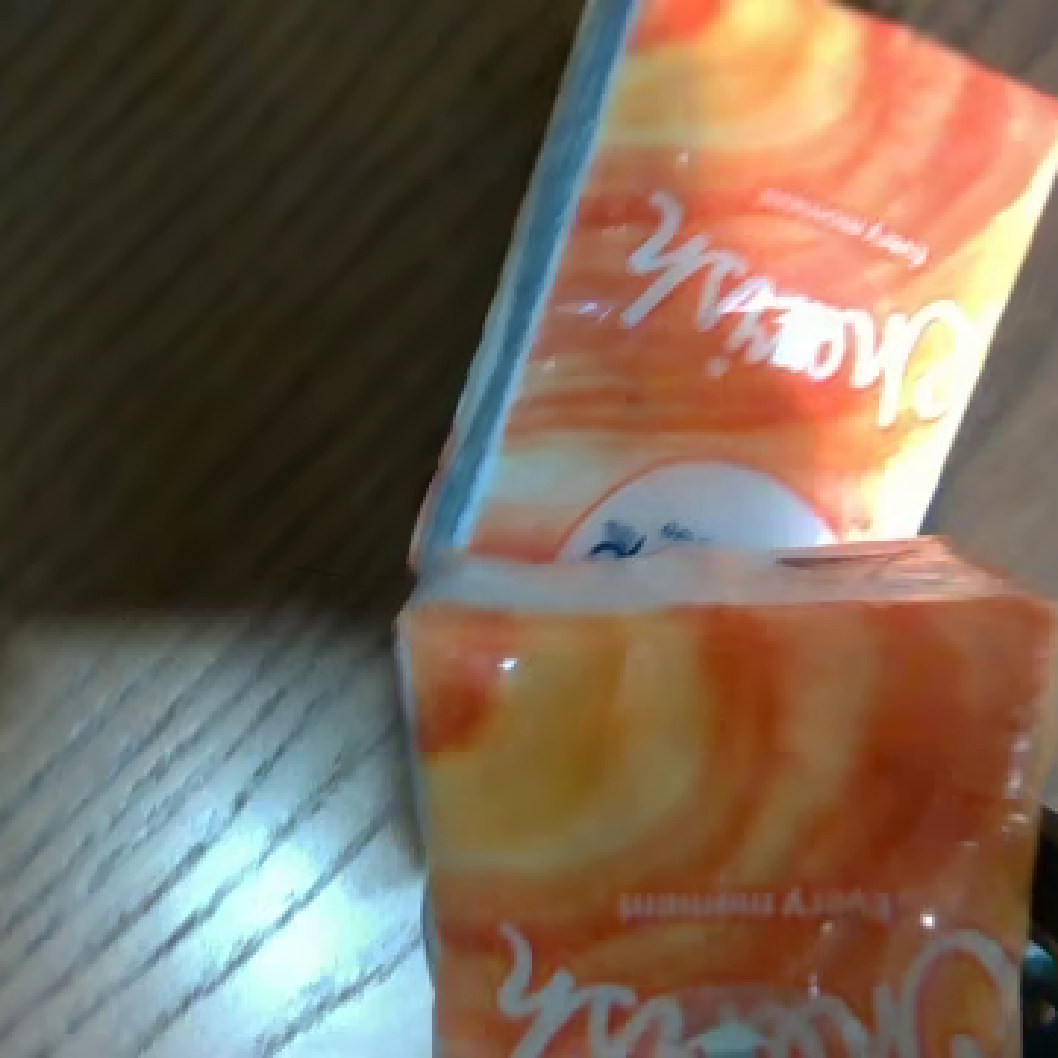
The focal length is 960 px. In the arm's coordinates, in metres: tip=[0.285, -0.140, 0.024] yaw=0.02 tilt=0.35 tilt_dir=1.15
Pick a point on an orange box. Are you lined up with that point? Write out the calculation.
Orange box: pixel (736, 730)
Going straight down, the gripper lands at: (427, 875)
Gap right in the picture ~ 0.020 m
Gap up in the picture ~ 0.022 m
Picture right, in the arm's axes = (cos(yaw), sin(yaw)) = (cos(0.02), sin(0.02)) = (1.000, 0.020)
Picture up, in the arm's axes = (-sin(yaw), cos(yaw)) = (-0.020, 1.000)
Move = gap right * picture right + gap up * picture up = 0.020 * (1.000, 0.020) + 0.022 * (-0.020, 1.000) = (0.020, 0.022) m
Goal = tip + move = (0.285, -0.140) + (0.020, 0.022) = (0.305, -0.118) m
Distance to move = sqrt(0.020**2 + 0.022**2) = 0.030 m
Lined up (within 0.02 m)? 0.030 >= 0.02, so no
